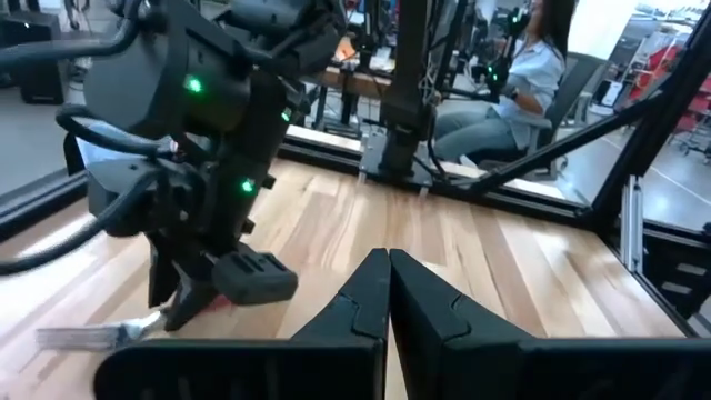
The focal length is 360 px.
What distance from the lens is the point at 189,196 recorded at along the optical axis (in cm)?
23.3

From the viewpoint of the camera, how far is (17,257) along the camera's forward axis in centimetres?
32.2

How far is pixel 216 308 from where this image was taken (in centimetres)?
32.0

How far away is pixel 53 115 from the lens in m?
2.62

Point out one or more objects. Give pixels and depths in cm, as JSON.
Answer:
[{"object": "table", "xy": [444, 239], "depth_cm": 49.9}]

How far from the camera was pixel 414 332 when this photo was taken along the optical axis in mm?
75

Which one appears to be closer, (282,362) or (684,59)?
(282,362)

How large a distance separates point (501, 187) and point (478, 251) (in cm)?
22.0

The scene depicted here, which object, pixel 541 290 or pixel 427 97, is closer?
pixel 541 290

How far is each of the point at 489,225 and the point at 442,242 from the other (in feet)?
0.38

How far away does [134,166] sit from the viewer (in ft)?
0.76

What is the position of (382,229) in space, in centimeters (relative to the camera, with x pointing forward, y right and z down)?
(49.1, 3.4, 3.6)

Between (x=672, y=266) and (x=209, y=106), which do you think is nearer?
(x=209, y=106)

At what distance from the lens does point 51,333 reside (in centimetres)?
26.7

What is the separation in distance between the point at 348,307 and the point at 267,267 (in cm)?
18.7

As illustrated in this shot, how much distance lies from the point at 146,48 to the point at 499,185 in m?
0.55

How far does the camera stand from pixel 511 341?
0.04 meters

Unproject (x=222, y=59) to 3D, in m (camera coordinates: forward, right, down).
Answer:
(0.207, -0.078, -0.083)
